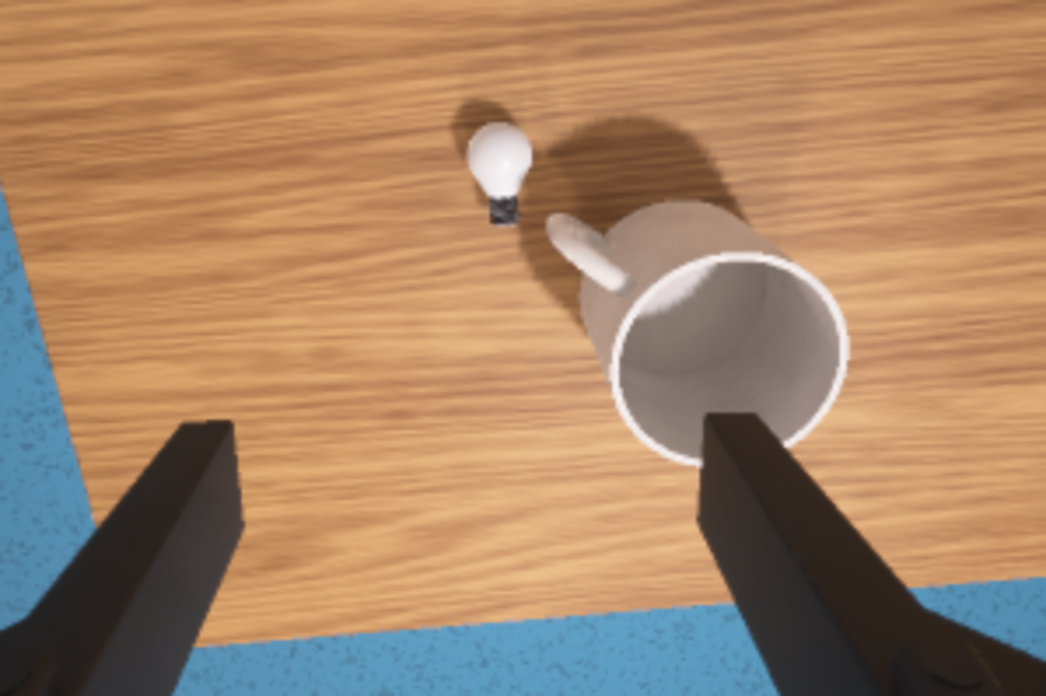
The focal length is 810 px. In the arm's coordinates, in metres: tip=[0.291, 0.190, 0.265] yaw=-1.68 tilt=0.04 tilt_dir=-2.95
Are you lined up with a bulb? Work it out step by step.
Bulb: pixel (502, 169)
Going straight down, the gripper lands at: (457, 150)
Gap right in the image ~ 0.018 m
Gap up in the image ~ -0.003 m
Image right, in the arm's axes = (cos(yaw), sin(yaw)) = (cos(-1.68), sin(-1.68)) = (-0.109, -0.994)
Image up, in the arm's axes = (-sin(yaw), cos(yaw)) = (0.994, -0.109)
Move = gap right * image right + gap up * image up = 0.018 * (-0.109, -0.994) + (-0.003) * (0.994, -0.109) = (-0.005, -0.018) m
New position = tip + move = (0.291, 0.190) + (-0.005, -0.018) = (0.286, 0.172) m
Distance to move = sqrt((-0.005)**2 + (-0.018)**2) = 0.019 m
Lined up (within 0.02 m)? 0.019 < 0.02, so yes
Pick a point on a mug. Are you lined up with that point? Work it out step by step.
Mug: pixel (704, 323)
Going straight down, the gripper lands at: (457, 150)
Gap right in the image ~ 0.118 m
Gap up in the image ~ -0.086 m
Image right, in the arm's axes = (cos(yaw), sin(yaw)) = (cos(-1.68), sin(-1.68)) = (-0.109, -0.994)
Image up, in the arm's axes = (-sin(yaw), cos(yaw)) = (0.994, -0.109)
Move = gap right * image right + gap up * image up = 0.118 * (-0.109, -0.994) + (-0.086) * (0.994, -0.109) = (-0.098, -0.108) m
New position = tip + move = (0.291, 0.190) + (-0.098, -0.108) = (0.193, 0.082) m
Distance to move = sqrt((-0.098)**2 + (-0.108)**2) = 0.146 m
Lined up (within 0.02 m)? 0.146 >= 0.02, so no
